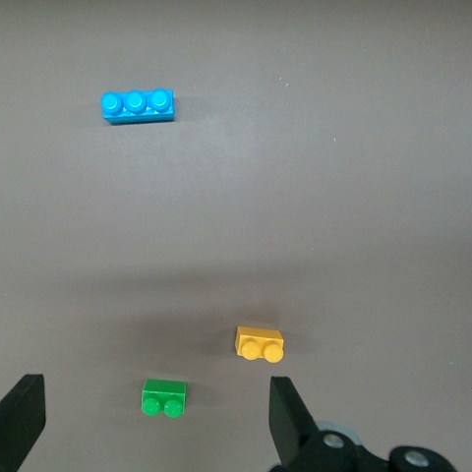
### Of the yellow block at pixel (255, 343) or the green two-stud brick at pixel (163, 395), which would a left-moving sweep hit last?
The green two-stud brick.

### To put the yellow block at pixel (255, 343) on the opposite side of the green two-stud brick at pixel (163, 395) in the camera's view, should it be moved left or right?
Left.

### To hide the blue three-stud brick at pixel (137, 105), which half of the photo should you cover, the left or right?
Left.

